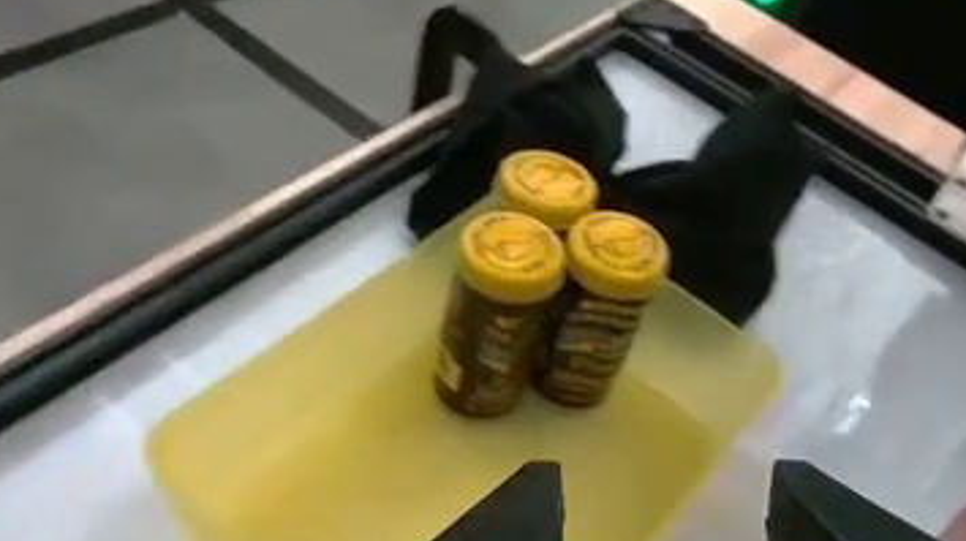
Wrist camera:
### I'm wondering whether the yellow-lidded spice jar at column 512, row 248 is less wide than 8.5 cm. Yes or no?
yes

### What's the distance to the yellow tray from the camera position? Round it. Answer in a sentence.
Judging by eye, the yellow tray is 43 cm from the camera.

